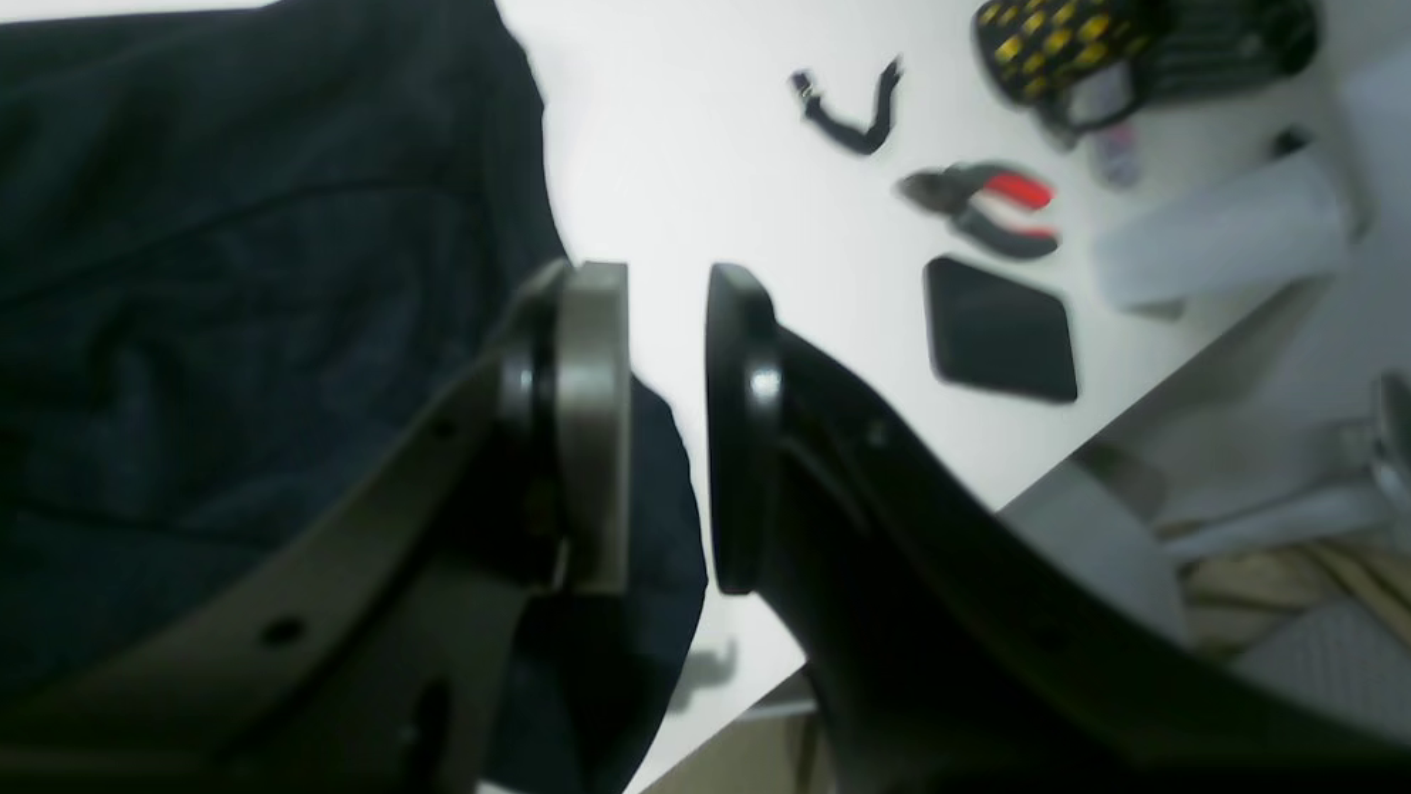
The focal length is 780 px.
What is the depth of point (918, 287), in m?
0.474
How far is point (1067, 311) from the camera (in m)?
0.557
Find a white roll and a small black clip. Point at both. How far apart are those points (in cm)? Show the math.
White roll: at (1224, 242), depth ≈ 55.1 cm
Small black clip: at (856, 137), depth ≈ 46.0 cm
Difference across the image ≈ 29.1 cm
Depth difference = 55.1 - 46.0 = 9.1 cm
Straight-line distance = √(difference across the image² + depth difference²) = √(29.1² + 9.1²) = 30.5 cm
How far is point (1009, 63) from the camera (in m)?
0.562
